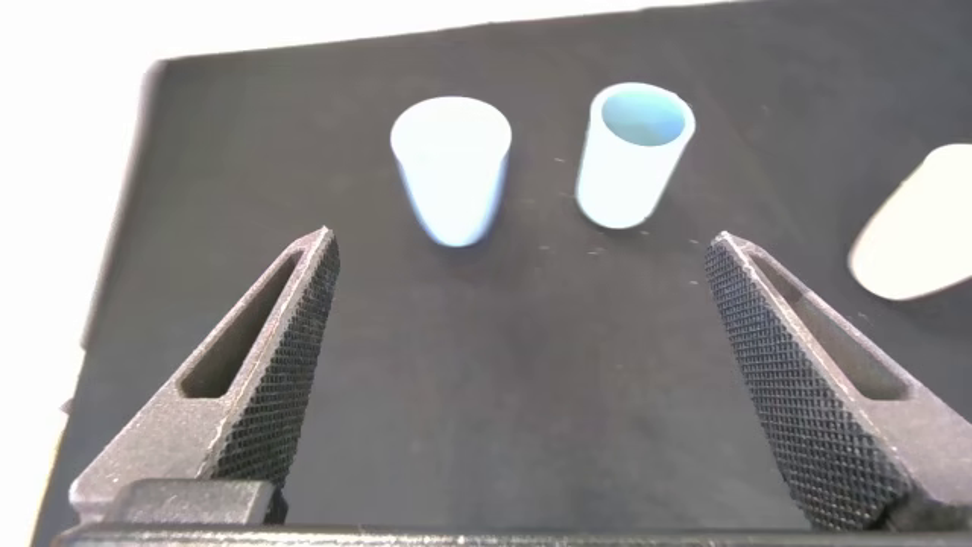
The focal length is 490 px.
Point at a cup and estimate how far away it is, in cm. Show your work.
Position in the image: (643, 120)
Edge pixels: (591, 219), (657, 87)
Size in pixels = sqrt((657 - 591)^2 + (219 - 87)^2) = 148 px
True size: about 11.3 cm
Distance from the camera = focal length * true size / size in pixels = 490 * 11.3 / 148 = 37.4 cm
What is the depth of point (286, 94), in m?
0.538
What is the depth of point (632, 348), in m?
0.366
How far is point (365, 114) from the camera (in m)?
0.517
